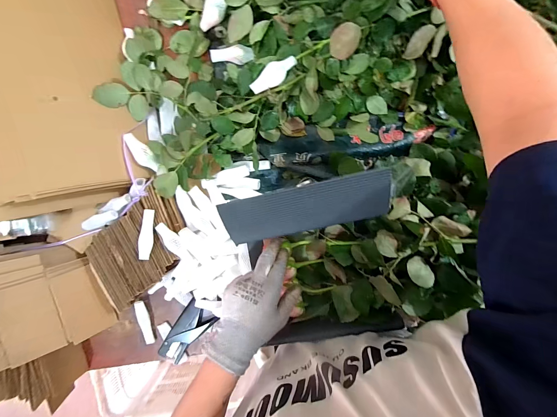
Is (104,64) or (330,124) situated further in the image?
(104,64)

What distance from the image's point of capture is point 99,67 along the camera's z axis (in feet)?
2.439

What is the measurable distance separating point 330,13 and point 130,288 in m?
0.640

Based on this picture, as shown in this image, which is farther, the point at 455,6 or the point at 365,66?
the point at 365,66

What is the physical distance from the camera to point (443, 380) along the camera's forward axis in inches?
8.02

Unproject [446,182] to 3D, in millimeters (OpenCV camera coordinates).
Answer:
(297, -47, 473)

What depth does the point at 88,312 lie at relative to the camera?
58.2 centimetres

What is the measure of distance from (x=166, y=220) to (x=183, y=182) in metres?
0.080

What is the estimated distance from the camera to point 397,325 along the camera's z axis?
0.368 m

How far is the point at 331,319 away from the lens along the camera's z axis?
39.3 cm

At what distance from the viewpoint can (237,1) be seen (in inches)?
18.00

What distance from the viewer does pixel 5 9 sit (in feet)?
1.855

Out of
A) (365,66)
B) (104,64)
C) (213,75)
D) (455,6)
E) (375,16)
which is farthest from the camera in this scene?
(104,64)

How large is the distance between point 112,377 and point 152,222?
1149 millimetres

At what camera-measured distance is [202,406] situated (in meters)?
0.333

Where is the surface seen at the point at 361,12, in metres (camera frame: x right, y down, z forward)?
(0.129, -0.304, 0.414)

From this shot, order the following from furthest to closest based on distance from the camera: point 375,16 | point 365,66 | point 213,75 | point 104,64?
point 104,64 → point 213,75 → point 365,66 → point 375,16

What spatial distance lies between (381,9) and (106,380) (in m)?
1.604

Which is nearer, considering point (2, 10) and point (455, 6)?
point (455, 6)

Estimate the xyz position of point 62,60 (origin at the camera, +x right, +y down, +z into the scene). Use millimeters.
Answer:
(-544, -375, 676)

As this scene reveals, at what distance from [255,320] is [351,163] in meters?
0.282

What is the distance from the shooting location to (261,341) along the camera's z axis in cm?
34.2

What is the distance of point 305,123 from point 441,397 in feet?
1.391
